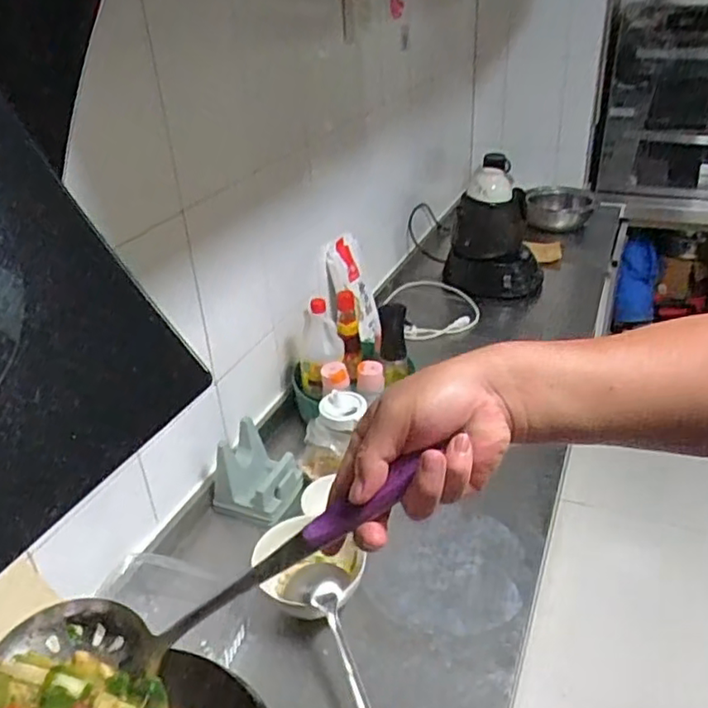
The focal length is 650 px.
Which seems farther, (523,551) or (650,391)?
(523,551)

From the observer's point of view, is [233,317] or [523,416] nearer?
[523,416]

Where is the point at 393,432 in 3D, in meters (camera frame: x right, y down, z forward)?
(0.024, 0.047, 0.387)

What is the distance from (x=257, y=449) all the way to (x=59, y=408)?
32.28 inches

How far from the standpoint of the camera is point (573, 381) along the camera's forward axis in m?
0.411

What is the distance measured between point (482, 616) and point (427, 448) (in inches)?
22.79

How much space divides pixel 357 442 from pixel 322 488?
593 mm

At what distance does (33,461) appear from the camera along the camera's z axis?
0.261 meters

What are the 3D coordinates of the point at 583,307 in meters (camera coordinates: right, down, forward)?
(0.715, -0.146, 2.011)

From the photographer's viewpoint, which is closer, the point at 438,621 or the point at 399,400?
the point at 399,400

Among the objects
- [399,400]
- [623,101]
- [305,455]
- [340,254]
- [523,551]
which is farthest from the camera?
[623,101]

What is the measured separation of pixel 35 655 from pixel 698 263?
249.2 cm

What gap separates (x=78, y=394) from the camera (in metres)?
0.287

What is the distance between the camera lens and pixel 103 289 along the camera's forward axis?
0.318 metres

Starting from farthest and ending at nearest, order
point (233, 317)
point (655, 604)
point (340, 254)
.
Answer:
point (655, 604) → point (340, 254) → point (233, 317)

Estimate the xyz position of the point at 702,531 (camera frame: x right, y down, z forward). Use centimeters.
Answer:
(94.2, 47.9, 174.3)

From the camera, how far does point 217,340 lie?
4.005ft

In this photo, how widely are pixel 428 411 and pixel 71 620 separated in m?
0.300

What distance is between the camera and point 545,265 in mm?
1773

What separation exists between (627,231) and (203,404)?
4.970 ft

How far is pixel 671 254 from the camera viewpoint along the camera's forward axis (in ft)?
7.470

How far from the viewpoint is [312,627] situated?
0.847 metres

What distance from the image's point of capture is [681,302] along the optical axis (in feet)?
8.348
